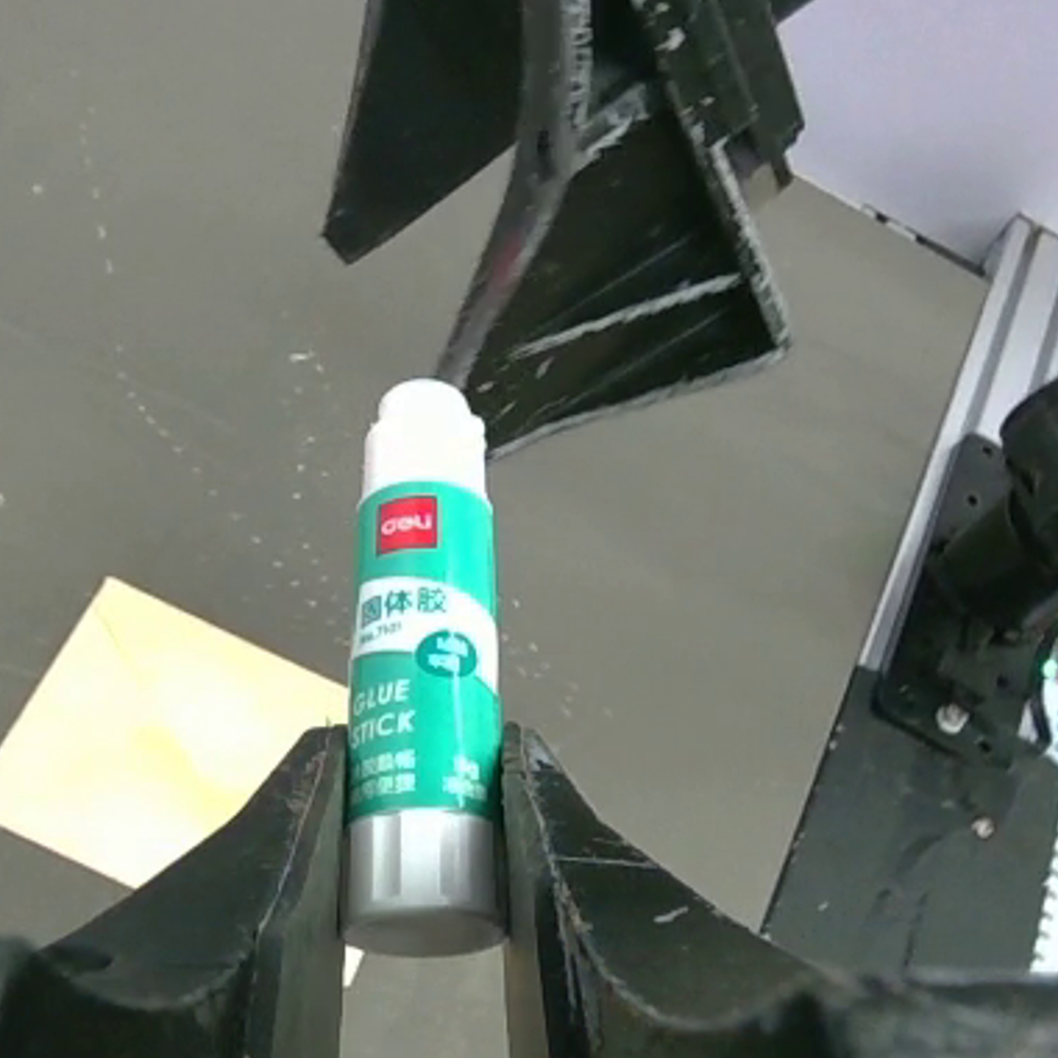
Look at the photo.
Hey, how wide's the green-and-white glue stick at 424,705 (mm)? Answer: 19
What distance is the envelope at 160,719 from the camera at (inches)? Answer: 17.4
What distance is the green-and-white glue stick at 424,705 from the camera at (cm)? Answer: 13.4
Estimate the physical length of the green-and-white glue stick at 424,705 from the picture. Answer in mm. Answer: 82
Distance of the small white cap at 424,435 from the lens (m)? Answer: 0.156
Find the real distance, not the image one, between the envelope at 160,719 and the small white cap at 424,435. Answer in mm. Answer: 312
